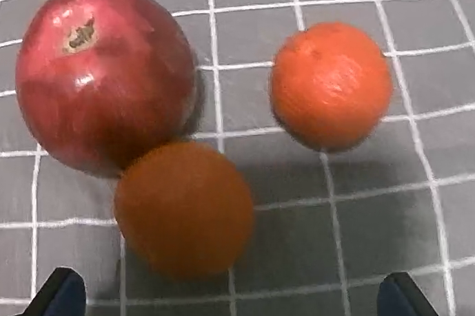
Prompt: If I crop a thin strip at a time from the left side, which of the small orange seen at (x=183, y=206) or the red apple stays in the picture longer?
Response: the small orange

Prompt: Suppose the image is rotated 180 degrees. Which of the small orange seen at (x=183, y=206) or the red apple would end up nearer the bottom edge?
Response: the red apple

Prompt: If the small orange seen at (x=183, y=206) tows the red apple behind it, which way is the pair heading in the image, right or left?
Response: right

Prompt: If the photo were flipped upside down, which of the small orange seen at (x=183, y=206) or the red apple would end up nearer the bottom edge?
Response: the red apple

